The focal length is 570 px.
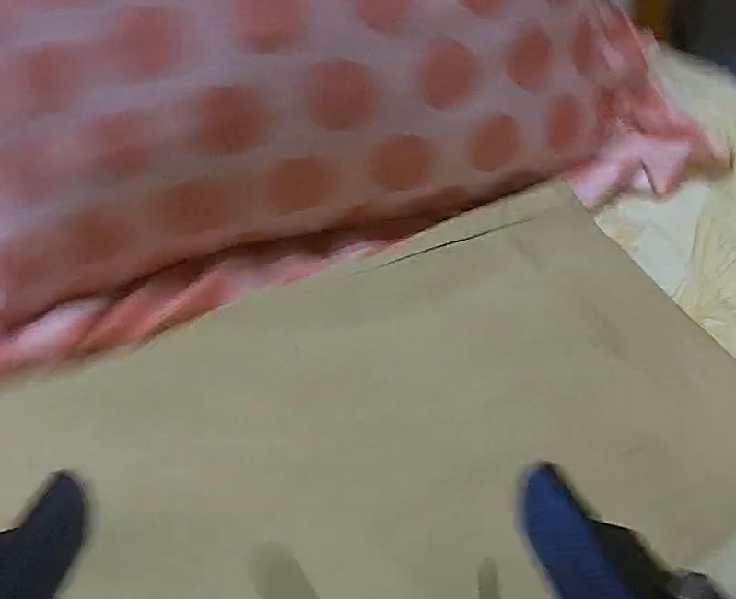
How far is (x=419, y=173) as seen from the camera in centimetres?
21.6

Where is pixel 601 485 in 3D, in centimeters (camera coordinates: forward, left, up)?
(15.7, -7.2, -5.5)

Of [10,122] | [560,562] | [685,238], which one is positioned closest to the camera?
[560,562]

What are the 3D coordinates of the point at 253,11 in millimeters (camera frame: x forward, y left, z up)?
(162, 34, 92)

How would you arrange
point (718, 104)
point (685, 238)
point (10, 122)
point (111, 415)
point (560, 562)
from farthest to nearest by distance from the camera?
point (718, 104) > point (685, 238) > point (111, 415) > point (10, 122) > point (560, 562)

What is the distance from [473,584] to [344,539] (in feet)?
0.135

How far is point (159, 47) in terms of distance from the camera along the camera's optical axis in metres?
0.159

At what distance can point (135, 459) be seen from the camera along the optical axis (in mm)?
185

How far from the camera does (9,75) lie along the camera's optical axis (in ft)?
0.491

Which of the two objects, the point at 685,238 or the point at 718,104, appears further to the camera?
the point at 718,104

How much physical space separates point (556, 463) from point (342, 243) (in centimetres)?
12.4

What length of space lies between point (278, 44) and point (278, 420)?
127 millimetres

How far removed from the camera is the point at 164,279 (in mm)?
222

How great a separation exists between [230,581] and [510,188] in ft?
0.619

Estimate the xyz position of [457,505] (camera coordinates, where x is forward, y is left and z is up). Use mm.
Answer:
(162, -28, -62)

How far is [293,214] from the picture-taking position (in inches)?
8.30

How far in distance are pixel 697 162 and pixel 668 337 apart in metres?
0.122

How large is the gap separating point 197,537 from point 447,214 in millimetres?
160

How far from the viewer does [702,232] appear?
22.8 centimetres

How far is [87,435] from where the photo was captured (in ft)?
0.634

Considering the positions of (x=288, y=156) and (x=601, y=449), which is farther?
(x=288, y=156)

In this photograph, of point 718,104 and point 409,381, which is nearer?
point 409,381

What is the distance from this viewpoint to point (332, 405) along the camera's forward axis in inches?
7.60
